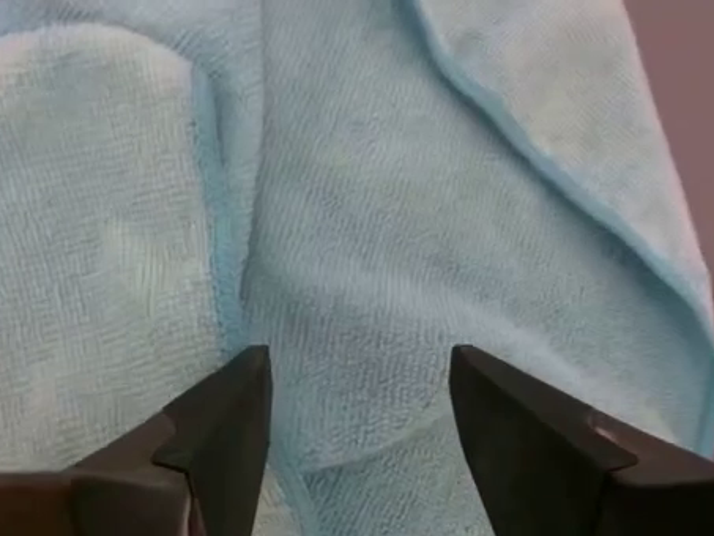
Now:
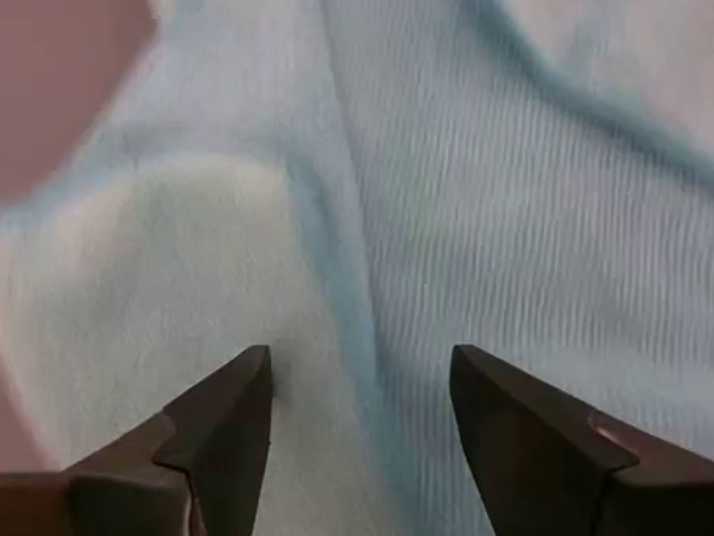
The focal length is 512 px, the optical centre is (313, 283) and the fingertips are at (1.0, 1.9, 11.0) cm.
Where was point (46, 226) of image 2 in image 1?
out of view
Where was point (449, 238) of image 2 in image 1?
[335, 169]
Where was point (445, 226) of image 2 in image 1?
[333, 157]
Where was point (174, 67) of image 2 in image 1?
out of view
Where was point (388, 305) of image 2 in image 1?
[272, 213]
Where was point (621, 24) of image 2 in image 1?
[497, 44]
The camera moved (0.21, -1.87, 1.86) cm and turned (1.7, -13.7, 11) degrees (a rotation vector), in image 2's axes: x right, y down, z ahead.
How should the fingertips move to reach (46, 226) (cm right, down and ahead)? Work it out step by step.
In image 1: out of view, so can't triangulate
Depth ≈ 13.0 cm
Right of the camera = (x − centre x) × depth / focal length = (46 − 313) × 13.0 / 512 = -6.8 cm
Down from the camera = (y − centre y) × depth / focal length = (226 − 283) × 13.0 / 512 = -1.4 cm
Offset = (right, down, depth) − fingertips = (-6.8, -1.4, 13.0) − (1.0, 1.9, 11.0) = (-7.8, -3.3, 2.0) cm
Between the fingers? no
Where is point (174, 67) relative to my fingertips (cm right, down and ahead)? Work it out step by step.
In image 1: out of view, so can't triangulate
Depth ≈ 13.5 cm
Right of the camera = (x − centre x) × depth / focal length = (174 − 313) × 13.5 / 512 = -3.7 cm
Down from the camera = (y − centre y) × depth / focal length = (67 − 283) × 13.5 / 512 = -5.7 cm
Offset = (right, down, depth) − fingertips = (-3.7, -5.7, 13.5) − (1.0, 1.9, 11.0) = (-4.7, -7.6, 2.5) cm
Between the fingers? no
